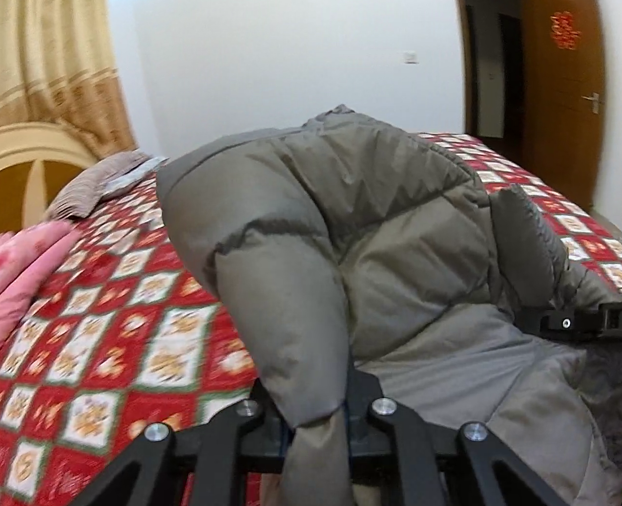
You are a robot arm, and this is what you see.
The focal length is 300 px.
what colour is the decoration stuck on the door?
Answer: red
Please report the distance between the lens and the red patterned bedspread at column 104, row 332. In inches, please. No need to be exact.
Answer: 15
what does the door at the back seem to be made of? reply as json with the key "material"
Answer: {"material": "wood"}
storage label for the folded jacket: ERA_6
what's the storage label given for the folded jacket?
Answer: ERA_6
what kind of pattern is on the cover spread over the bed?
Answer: checked squares with flowers
Who's farther from the camera here, the spot at column 94, row 185 or the big grey puffer jacket at column 373, row 244?
Answer: spot at column 94, row 185
